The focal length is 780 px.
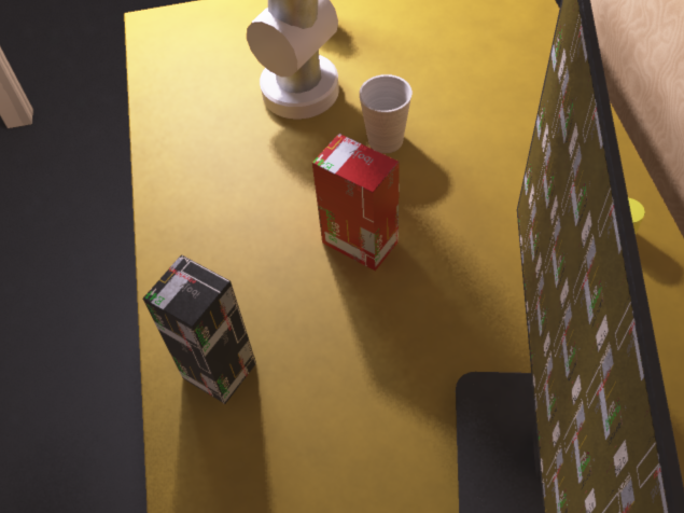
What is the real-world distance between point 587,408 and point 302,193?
65.9 cm

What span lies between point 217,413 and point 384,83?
0.556 metres

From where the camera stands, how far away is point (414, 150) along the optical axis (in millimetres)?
1234

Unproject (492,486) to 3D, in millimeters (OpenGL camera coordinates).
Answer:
(177, -270, -909)

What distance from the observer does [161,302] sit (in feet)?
2.804

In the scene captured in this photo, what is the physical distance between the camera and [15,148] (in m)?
2.448

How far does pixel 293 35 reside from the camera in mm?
1159

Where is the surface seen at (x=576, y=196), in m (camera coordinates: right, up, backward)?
(0.206, 0.052, -0.687)

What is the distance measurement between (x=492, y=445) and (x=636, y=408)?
1.486ft

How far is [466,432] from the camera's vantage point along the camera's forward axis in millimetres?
949

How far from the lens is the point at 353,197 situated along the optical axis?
0.998 meters

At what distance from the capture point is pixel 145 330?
1069 mm

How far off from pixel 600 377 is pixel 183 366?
554 millimetres

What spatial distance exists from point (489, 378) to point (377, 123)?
1.380 ft

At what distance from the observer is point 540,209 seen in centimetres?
86.4

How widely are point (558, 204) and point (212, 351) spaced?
420mm

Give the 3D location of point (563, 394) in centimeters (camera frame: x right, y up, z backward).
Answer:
(20.6, -12.9, -72.3)

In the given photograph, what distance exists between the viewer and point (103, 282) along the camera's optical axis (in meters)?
2.131
